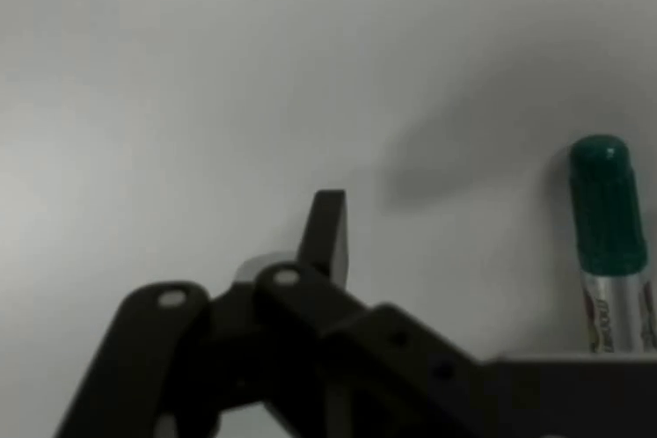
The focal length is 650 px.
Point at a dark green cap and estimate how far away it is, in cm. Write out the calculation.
Location: (604, 188)
Edges: (593, 135), (616, 276)
Span in pixels = √((616 - 593)² + (276 - 135)²) = 143 px
Physical span ≈ 3.6 cm
Depth = focal length × physical span / span in pixels = 650 × 3.6 / 143 = 16.4 cm
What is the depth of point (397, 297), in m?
0.185
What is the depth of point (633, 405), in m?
0.087
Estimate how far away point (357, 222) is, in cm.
18.0
